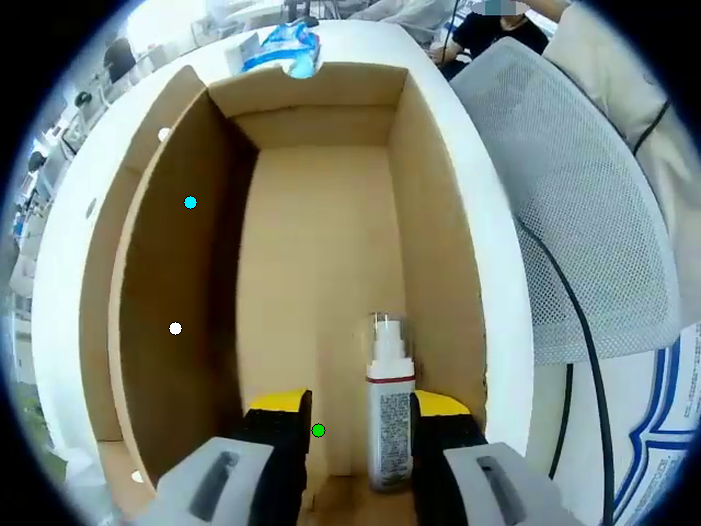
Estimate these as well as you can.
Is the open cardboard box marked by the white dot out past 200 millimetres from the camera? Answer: no
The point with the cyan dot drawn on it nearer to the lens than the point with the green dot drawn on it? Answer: yes
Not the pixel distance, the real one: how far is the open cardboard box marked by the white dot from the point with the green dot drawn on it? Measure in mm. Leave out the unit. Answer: 115
